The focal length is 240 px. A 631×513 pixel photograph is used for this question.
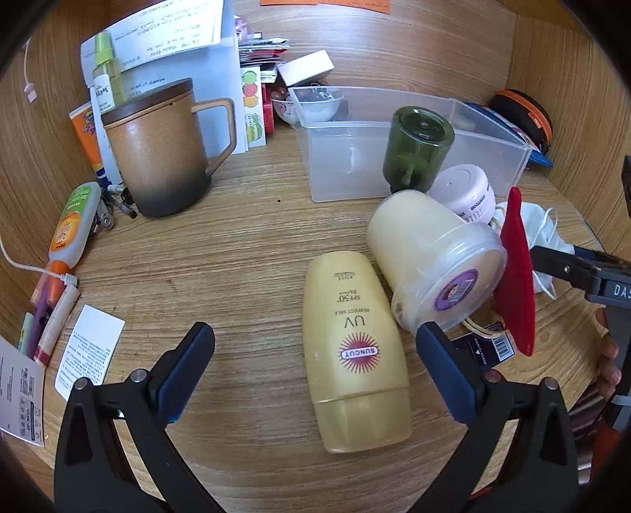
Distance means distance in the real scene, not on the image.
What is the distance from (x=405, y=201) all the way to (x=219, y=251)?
13.2 cm

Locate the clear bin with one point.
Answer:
[355, 158]

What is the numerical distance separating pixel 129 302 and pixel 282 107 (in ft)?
0.958

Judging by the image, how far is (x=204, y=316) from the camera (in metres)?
0.136

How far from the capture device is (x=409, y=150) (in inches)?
5.02

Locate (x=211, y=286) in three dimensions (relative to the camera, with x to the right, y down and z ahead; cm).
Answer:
(-6.9, 2.1, 15.1)

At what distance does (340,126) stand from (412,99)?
0.213m

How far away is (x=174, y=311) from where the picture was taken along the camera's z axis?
0.448 ft

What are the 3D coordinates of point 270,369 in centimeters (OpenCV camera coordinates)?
(-2.4, 6.0, 11.7)

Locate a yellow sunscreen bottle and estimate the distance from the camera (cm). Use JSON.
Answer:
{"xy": [353, 347], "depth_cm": 9.5}

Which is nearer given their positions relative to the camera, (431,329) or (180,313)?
(431,329)

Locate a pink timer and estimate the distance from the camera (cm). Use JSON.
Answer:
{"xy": [467, 195], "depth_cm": 14.4}

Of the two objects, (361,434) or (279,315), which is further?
(279,315)

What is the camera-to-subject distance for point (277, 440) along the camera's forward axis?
0.299ft

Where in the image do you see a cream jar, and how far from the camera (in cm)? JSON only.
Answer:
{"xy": [430, 253], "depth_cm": 9.6}

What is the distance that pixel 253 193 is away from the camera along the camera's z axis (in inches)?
8.62

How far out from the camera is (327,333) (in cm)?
10.0

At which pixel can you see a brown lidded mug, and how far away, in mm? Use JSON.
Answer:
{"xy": [158, 154], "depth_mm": 152}

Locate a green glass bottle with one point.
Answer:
[418,150]

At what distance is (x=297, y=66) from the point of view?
0.834ft

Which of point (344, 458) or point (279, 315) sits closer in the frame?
point (344, 458)

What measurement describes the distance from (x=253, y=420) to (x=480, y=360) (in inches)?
5.06

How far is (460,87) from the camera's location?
13.51 inches
